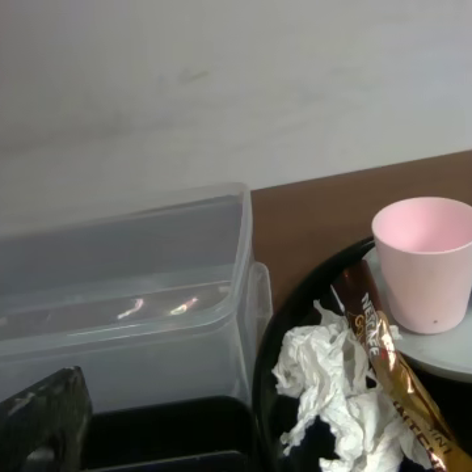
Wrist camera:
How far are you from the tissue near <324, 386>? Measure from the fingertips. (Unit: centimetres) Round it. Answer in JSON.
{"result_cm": 18}
